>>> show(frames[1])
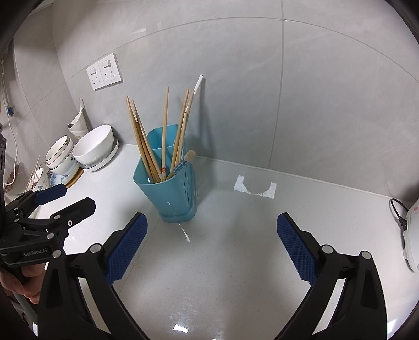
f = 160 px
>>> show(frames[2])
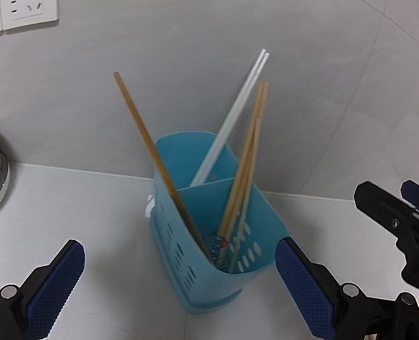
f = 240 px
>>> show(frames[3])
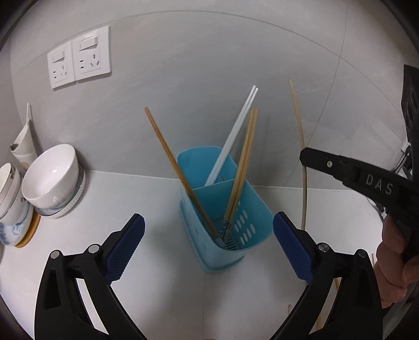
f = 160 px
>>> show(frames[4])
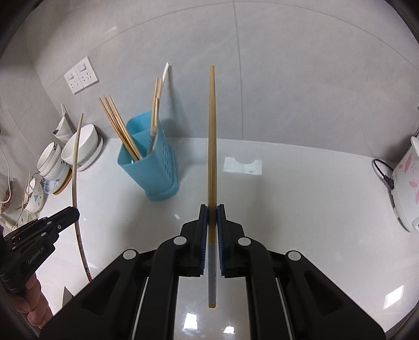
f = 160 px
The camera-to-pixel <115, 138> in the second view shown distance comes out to three hundred seven millimetres.
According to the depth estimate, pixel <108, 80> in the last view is three hundred fourteen millimetres from the camera.
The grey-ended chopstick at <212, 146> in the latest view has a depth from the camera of one hundred thirty millimetres.
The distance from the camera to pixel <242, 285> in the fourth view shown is two hundred twenty-three millimetres.
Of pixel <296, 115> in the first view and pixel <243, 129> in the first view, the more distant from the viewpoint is pixel <243, 129> in the first view.
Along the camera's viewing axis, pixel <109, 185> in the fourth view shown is three hundred ninety-two millimetres out.
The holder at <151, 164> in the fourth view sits two hundred sixty-three millimetres from the camera.
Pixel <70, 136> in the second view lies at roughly two hundred ninety-seven millimetres from the camera.
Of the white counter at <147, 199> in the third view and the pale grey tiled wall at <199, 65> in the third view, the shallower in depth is the pale grey tiled wall.
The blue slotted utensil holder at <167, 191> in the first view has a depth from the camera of two hundred forty-two millimetres.
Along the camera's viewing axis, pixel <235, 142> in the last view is four hundred sixteen millimetres out.
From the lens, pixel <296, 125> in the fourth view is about three hundred thirty-two millimetres away.
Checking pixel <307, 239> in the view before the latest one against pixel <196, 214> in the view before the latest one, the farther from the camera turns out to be pixel <196, 214> in the view before the latest one.
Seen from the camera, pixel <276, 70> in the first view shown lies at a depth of two hundred sixteen millimetres.
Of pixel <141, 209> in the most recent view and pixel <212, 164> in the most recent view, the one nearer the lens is pixel <212, 164> in the most recent view.
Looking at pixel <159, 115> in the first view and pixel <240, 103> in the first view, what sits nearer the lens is pixel <240, 103> in the first view.
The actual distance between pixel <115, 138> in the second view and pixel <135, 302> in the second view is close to two hundred fifteen millimetres.
